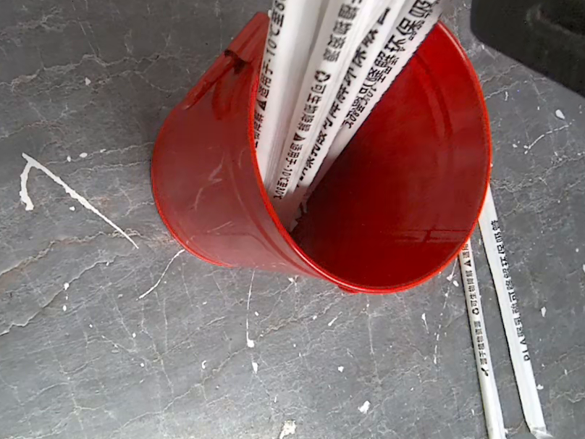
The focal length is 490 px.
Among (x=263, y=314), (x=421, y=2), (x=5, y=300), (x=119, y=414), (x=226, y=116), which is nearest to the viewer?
(x=421, y=2)

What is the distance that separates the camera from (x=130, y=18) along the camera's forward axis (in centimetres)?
23.6

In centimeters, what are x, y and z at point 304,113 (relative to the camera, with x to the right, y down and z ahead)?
(0.2, -3.1, 15.4)

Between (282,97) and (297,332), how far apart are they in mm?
162

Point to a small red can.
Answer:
(383,188)

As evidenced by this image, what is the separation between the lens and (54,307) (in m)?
0.21

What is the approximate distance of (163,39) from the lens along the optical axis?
0.25 m

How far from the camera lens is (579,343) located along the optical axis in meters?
0.41

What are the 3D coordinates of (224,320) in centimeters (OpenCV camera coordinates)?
(-3.8, 5.0, 26.0)

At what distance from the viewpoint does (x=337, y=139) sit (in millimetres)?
170

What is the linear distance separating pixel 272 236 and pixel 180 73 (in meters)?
0.13

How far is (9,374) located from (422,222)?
7.39 inches

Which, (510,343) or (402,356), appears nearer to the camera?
(402,356)

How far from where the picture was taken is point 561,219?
40.0cm

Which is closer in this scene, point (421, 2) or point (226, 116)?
point (421, 2)

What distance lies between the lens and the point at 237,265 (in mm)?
228

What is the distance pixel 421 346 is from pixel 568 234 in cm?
14.9

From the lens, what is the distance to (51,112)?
0.703ft
